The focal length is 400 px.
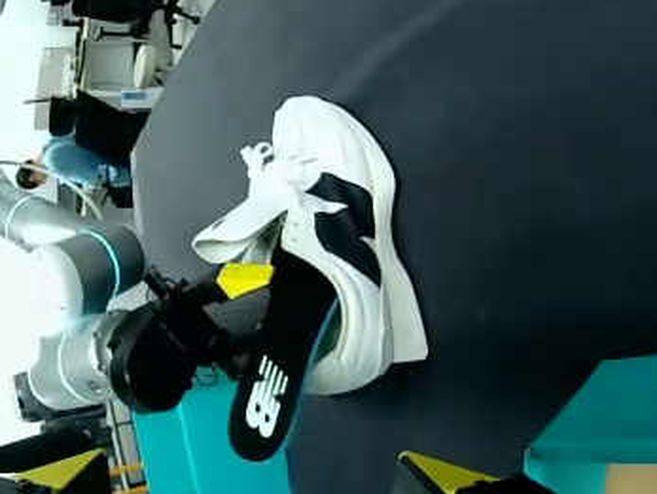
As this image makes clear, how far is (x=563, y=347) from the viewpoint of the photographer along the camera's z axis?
9.39 inches

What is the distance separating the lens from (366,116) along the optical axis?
37.9cm

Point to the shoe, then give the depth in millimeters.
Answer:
[343, 250], 314 millimeters

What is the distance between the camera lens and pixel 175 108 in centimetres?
79.5

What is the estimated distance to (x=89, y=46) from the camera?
9.768 ft

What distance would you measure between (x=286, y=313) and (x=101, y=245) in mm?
200

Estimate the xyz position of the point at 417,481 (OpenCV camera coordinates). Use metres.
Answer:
(0.025, 0.056, 0.085)

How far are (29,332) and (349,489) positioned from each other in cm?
302.5

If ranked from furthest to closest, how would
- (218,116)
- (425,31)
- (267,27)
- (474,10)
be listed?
(218,116) → (267,27) → (425,31) → (474,10)

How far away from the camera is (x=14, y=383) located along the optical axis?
195.0cm

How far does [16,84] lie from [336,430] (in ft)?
13.451

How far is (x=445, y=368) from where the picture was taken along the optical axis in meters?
0.316

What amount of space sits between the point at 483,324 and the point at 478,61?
0.206 metres

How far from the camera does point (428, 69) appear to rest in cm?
31.9

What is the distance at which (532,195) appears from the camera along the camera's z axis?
0.259 metres

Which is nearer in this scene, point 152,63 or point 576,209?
point 576,209

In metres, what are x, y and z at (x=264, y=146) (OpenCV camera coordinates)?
(-0.059, -0.098, 0.375)

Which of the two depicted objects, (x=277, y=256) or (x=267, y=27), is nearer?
(x=277, y=256)
